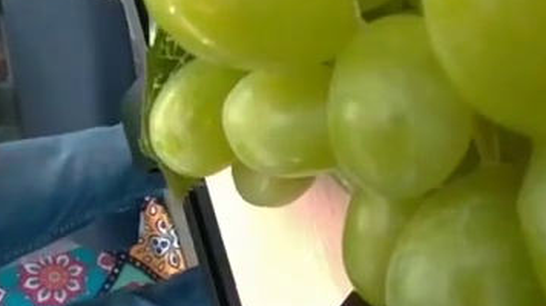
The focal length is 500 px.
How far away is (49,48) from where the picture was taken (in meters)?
1.042

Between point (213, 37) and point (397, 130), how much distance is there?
0.090ft

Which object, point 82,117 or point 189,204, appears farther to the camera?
point 82,117

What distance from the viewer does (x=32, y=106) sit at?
115.4 centimetres

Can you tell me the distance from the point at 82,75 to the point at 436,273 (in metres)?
0.969

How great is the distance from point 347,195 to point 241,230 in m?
0.048

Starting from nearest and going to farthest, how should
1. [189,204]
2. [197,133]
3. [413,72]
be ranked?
[413,72] → [197,133] → [189,204]

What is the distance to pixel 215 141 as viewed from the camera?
8.9cm

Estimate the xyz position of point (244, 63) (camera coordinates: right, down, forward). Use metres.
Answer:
(-0.004, -0.012, 0.073)

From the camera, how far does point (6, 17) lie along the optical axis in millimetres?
1183

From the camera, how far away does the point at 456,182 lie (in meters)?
0.067

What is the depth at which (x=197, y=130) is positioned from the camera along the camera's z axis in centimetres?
8.8

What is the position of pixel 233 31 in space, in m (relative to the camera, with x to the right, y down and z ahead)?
(-0.005, -0.016, 0.067)

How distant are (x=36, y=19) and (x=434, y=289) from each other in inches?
45.34

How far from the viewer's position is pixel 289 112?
0.241 ft

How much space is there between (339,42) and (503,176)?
1.15 inches

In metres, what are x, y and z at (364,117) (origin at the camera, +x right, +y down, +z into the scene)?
(0.012, -0.005, 0.064)

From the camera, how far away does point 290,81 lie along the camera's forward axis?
0.243ft

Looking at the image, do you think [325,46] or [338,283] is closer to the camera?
[325,46]

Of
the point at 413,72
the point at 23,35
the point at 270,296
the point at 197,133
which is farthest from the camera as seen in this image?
the point at 23,35

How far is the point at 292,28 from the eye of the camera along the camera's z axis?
2.65 inches

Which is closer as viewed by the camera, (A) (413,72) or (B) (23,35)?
(A) (413,72)
